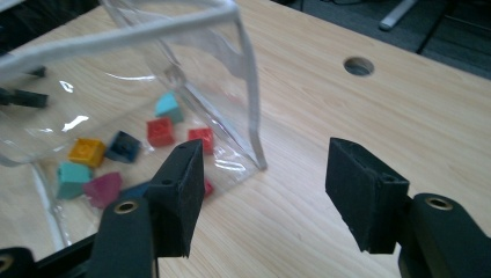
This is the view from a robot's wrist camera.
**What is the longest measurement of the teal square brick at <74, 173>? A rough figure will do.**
4 cm.

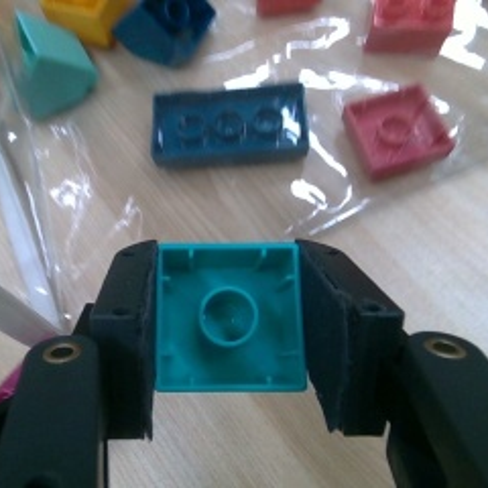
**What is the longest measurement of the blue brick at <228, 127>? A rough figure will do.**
6 cm.

